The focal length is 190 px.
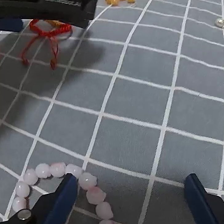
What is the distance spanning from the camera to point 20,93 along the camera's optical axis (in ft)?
0.567

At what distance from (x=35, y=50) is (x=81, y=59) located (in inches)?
2.55

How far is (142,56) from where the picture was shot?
0.542ft

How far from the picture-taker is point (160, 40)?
0.568 ft

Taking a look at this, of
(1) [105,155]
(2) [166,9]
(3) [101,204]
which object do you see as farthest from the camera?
(2) [166,9]

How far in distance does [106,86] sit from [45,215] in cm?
11.2

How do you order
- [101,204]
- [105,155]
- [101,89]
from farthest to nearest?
[101,89] > [105,155] > [101,204]

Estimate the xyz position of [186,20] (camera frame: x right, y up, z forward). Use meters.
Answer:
(0.082, 0.107, 0.190)

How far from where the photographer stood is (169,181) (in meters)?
0.115

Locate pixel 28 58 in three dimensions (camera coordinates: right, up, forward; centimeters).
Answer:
(-9.5, 6.1, 19.3)

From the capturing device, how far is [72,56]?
0.591ft

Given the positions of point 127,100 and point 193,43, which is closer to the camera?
point 127,100

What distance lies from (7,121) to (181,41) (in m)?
0.184

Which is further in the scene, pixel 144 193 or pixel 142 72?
pixel 142 72

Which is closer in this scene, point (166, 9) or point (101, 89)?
point (101, 89)

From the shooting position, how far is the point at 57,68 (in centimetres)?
17.8

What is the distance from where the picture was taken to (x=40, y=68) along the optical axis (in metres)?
0.182

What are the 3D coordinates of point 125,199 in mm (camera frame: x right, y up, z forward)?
(8, -57, 114)

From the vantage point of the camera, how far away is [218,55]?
0.524ft

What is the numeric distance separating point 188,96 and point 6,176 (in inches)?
6.35

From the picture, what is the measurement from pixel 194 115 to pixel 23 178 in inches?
5.50

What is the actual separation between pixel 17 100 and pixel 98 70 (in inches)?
3.32

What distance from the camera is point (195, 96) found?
5.55 inches
